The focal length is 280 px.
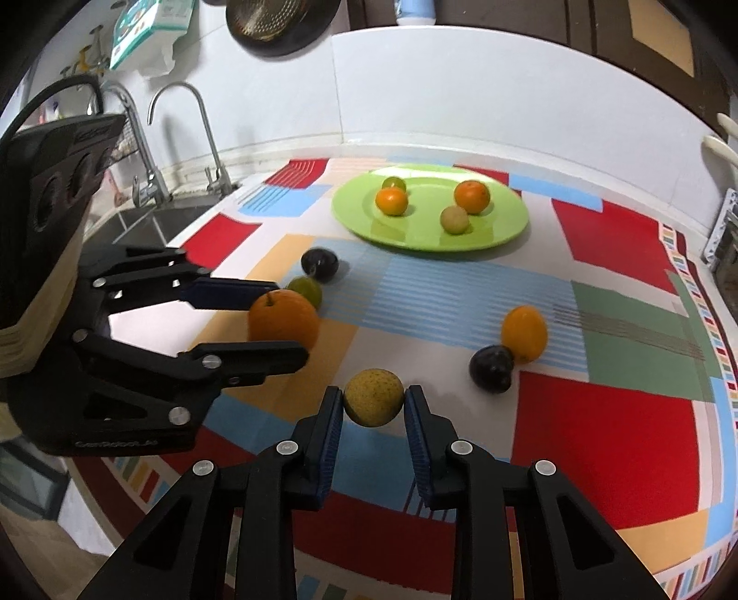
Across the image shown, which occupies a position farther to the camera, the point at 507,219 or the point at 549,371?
the point at 507,219

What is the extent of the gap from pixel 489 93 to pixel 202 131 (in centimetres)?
59.1

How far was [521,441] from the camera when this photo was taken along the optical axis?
0.430 ft

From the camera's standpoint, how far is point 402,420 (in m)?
0.148

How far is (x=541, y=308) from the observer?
194 mm

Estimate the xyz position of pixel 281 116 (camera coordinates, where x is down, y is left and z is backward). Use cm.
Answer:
(-36.4, 16.7, -40.1)

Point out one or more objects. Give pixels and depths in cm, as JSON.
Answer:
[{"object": "small yellow fruit", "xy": [374, 397], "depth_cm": 10.9}]

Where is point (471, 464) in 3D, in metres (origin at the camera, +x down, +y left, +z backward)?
(0.040, -0.027, -0.066)

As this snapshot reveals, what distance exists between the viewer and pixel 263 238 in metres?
0.292

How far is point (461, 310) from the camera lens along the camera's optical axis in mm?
199

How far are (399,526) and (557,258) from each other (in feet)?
0.866

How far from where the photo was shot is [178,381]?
0.258ft

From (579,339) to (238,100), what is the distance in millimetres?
640

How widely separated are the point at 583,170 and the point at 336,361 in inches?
17.19

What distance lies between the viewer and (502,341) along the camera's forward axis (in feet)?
0.535

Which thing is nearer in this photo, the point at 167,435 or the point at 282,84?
the point at 167,435

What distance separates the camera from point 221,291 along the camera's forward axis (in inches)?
5.29

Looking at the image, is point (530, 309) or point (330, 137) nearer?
point (530, 309)
